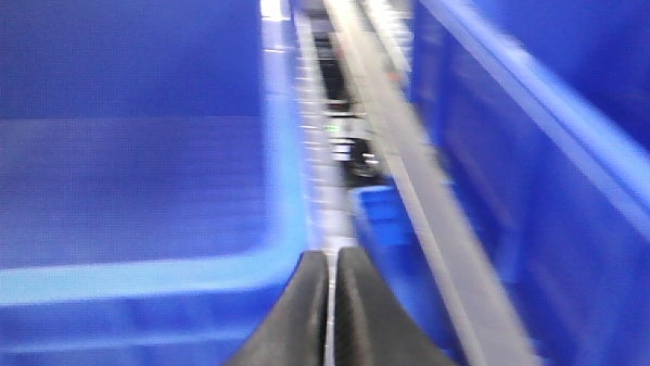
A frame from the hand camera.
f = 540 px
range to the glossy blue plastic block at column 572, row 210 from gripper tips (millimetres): 214
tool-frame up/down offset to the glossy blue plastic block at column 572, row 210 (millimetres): down by 65
